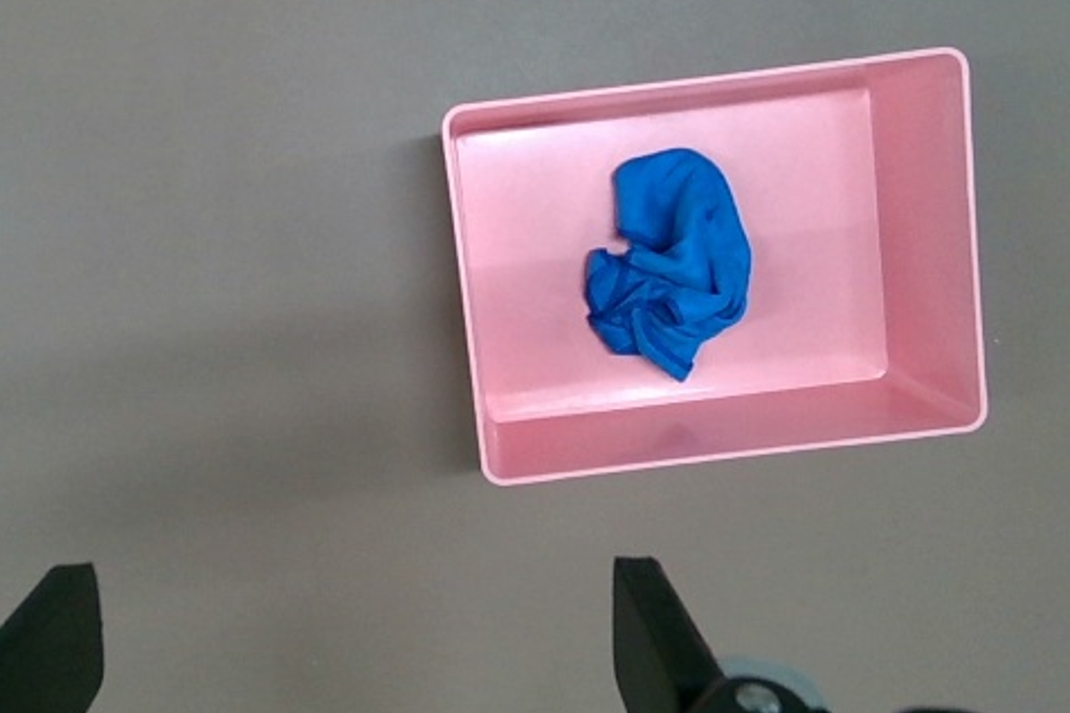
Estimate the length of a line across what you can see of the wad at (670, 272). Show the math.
Physical span ≈ 14.7 cm
Edges: (644, 355), (706, 158)
Apparent span = √((706 − 644)² + (355 − 158)²) = 207 px
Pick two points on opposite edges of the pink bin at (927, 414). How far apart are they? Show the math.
Physical span ≈ 33.8 cm
Edges: (465, 296), (974, 237)
Apparent span = √((974 − 465)² + (296 − 237)²) = 512 px
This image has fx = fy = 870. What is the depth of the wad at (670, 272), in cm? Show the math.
Depth = focal length × physical span / apparent span = 870 × 14.7 / 207 = 61.8 cm
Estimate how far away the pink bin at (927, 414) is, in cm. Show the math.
Depth = focal length × physical span / apparent span = 870 × 33.8 / 512 = 57.4 cm
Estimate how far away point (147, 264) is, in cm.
64.4
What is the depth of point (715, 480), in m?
0.66
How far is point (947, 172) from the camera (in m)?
0.56
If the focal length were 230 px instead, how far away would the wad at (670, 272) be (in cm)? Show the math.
Depth = focal length × physical span / apparent span = 230 × 14.7 / 207 = 16.3 cm
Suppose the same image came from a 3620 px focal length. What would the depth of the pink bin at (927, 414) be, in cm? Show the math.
Depth = focal length × physical span / apparent span = 3620 × 33.8 / 512 = 239.0 cm
